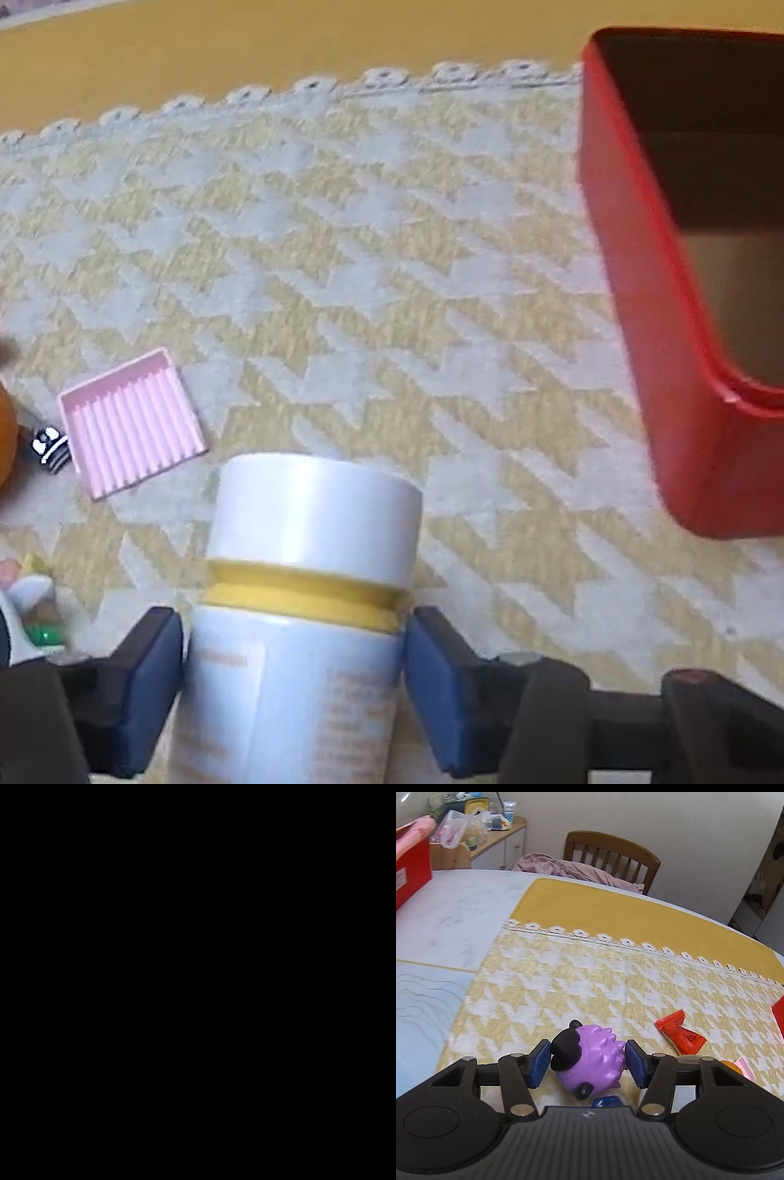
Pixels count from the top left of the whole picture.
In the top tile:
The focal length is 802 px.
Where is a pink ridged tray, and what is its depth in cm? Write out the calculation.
Position in the image: (133, 436)
Edges: (71, 450), (189, 397)
Span in pixels = sqrt((189 - 71)^2 + (450 - 397)^2) = 129 px
Actual span ≈ 4.5 cm
Distance = focal length * actual span / span in pixels = 802 * 4.5 / 129 = 28.0 cm
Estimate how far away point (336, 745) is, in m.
0.12
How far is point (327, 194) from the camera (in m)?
0.33
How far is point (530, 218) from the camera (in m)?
0.29
